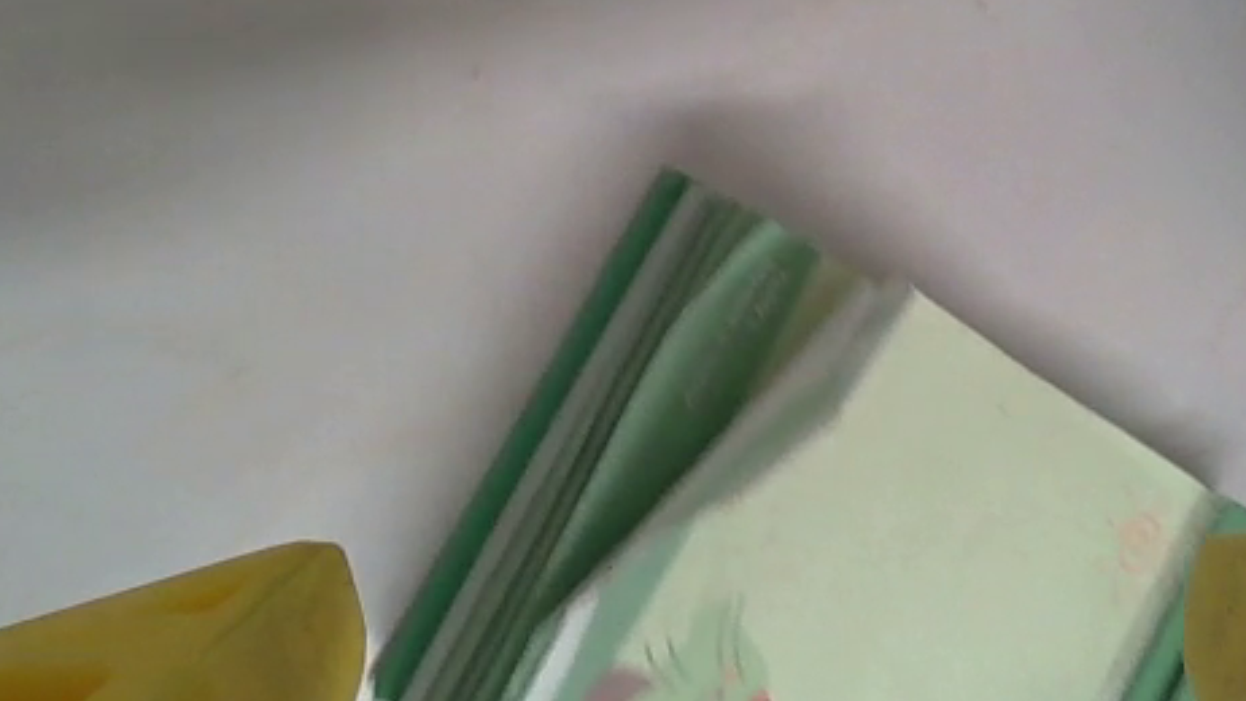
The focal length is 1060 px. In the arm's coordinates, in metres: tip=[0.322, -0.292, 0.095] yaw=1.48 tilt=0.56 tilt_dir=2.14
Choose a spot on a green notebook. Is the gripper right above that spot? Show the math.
Green notebook: at (888, 605)
Where the gripper would land: (581, 407)
Offset right in the picture: about 0.050 m
Offset up in the picture: about -0.041 m
Picture right, in the arm's axes = (cos(yaw), sin(yaw)) = (cos(1.48), sin(1.48)) = (0.091, 0.996)
Picture up, in the arm's axes = (-sin(yaw), cos(yaw)) = (-0.996, 0.091)
Move = offset right * picture right + offset up * picture up = 0.050 * (0.091, 0.996) + (-0.041) * (-0.996, 0.091) = (0.045, 0.046) m
Goal = tip + move = (0.322, -0.292) + (0.045, 0.046) = (0.367, -0.246) m
Length of the move = sqrt(0.045^2 + 0.046^2) = 0.064 m
Lined up (within 0.02 m)? 0.064 >= 0.02, so no
